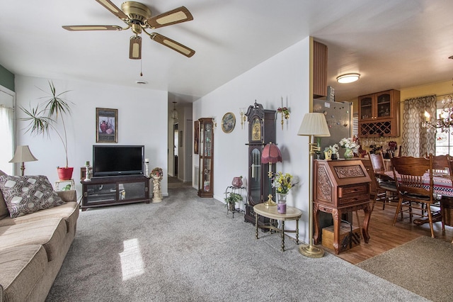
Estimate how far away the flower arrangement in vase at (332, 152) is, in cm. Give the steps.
Endpoints: (335, 143), (335, 159)
Real size ≈ 19.6 cm
Size in the image = 159 - 143 = 16 px
Focal length ≈ 220 px
Distance = focal length * real size / size in the image = 220 * 19.6 / 16 = 269.5 cm
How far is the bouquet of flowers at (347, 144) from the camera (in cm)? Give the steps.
Endpoints: (338, 143), (359, 145)
Real size ≈ 27.3 cm
Size in the image = sqrt((359 - 338)^2 + (145 - 143)^2) = 21 px
Distance = focal length * real size / size in the image = 220 * 27.3 / 21 = 286.0 cm
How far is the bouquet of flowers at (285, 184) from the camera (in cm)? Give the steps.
Endpoints: (272, 182), (298, 182)
Real size ≈ 32.7 cm
Size in the image = 298 - 272 = 26 px
Distance = focal length * real size / size in the image = 220 * 32.7 / 26 = 276.7 cm
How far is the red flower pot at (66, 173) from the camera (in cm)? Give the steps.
Endpoints: (57, 170), (73, 170)
Real size ≈ 31.3 cm
Size in the image = 73 - 57 = 16 px
Distance = focal length * real size / size in the image = 220 * 31.3 / 16 = 430.4 cm
